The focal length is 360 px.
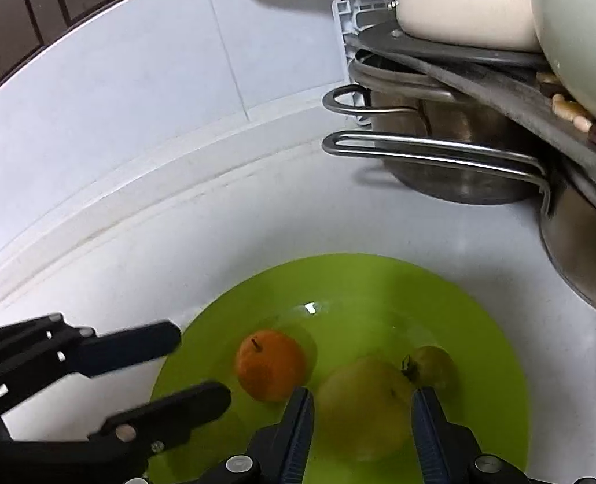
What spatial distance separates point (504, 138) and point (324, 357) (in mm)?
199

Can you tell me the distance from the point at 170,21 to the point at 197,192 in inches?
8.07

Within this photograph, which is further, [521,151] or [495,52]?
[521,151]

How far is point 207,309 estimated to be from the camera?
0.792 ft

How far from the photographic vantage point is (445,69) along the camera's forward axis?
0.628 feet

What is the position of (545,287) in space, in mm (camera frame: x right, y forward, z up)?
(170, 202, -26)

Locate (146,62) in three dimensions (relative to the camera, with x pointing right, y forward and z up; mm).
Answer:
(-172, 334, 201)

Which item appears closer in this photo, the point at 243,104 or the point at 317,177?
the point at 317,177

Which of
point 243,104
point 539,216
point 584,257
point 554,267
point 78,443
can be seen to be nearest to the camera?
point 78,443

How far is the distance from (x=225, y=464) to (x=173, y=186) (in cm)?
39.1

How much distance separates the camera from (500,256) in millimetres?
232

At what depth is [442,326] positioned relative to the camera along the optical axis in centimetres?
19.0

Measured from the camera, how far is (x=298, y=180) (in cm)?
37.0

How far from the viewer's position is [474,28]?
0.187m

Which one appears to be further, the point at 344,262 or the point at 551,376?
the point at 344,262

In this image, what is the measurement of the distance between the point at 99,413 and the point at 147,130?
30.3 cm

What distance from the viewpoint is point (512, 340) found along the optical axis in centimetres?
18.3

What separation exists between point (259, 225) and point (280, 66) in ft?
0.630

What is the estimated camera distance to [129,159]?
39.9cm

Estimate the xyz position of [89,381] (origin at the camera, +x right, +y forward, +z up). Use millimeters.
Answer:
(-185, 253, -107)

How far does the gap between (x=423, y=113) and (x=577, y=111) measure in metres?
0.130

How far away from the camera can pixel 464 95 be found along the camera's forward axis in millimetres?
206

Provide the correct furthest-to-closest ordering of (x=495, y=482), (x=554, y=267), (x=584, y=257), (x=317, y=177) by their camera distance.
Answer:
(x=317, y=177)
(x=554, y=267)
(x=584, y=257)
(x=495, y=482)
